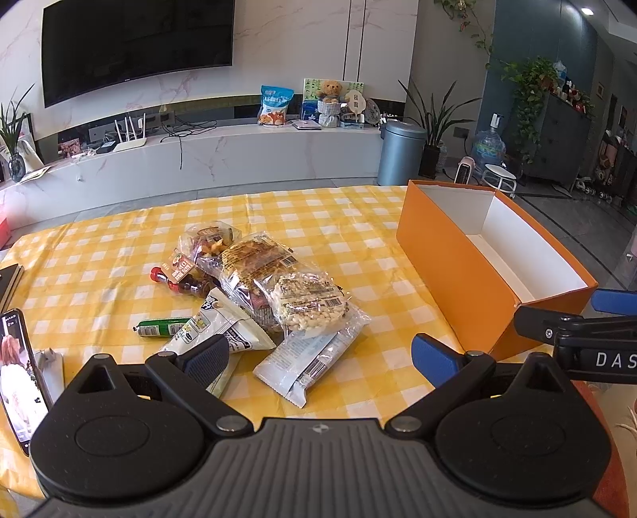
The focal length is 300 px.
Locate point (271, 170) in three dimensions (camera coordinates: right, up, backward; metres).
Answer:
(-0.266, 0.537, -1.585)

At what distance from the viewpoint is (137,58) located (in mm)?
1053

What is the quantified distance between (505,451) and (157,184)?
1711 mm

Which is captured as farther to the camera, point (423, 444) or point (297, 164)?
point (297, 164)

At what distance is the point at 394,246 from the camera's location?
0.50 meters

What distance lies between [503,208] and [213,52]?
153.0cm

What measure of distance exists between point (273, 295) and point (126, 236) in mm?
378

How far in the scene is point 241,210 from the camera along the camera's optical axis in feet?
1.86

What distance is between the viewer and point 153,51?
1.06 metres

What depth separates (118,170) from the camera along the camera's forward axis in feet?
4.18

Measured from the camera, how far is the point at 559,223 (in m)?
1.66

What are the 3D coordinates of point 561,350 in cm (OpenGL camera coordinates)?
(11.1, -3.8, -9.9)

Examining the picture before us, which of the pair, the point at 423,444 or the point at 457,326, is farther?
the point at 457,326

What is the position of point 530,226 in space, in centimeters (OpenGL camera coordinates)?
(36.7, 7.1, -42.0)

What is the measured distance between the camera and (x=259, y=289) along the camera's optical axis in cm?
31.2

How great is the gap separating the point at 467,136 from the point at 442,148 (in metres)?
0.35

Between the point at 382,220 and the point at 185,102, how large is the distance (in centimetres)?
149.2

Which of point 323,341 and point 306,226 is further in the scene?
point 306,226

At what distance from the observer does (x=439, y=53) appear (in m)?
1.58

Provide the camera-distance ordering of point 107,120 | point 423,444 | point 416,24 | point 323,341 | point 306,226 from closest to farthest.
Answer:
point 423,444
point 323,341
point 306,226
point 107,120
point 416,24

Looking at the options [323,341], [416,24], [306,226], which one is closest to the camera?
[323,341]

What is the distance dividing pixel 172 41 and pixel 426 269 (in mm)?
1628

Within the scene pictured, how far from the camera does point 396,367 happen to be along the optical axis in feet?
1.04
